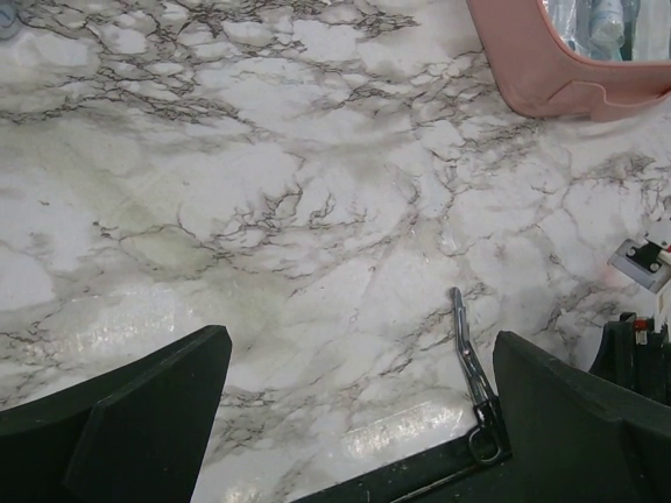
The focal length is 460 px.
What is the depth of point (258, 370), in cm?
32.8
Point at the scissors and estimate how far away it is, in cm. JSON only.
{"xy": [487, 437], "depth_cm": 37.8}
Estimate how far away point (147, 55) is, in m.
0.345
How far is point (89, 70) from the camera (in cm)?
32.9
